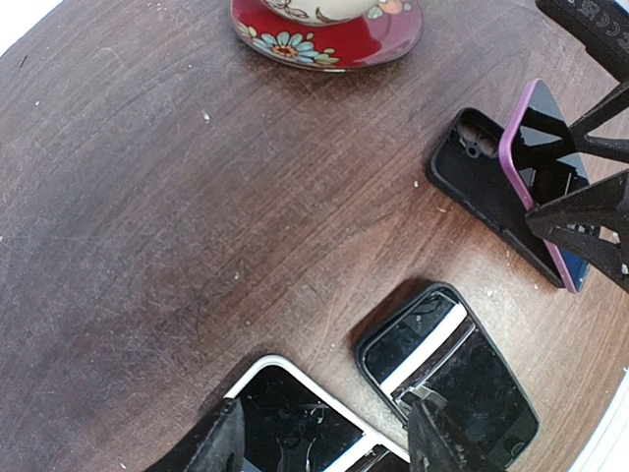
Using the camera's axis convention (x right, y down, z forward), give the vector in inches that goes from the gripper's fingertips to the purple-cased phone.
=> (6.3, -1.5, 3.6)
